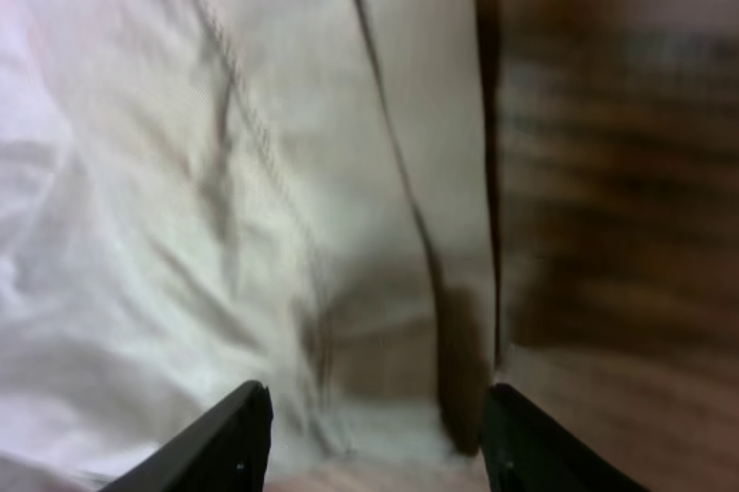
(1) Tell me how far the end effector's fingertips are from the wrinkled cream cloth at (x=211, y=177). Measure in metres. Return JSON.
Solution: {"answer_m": 0.073}
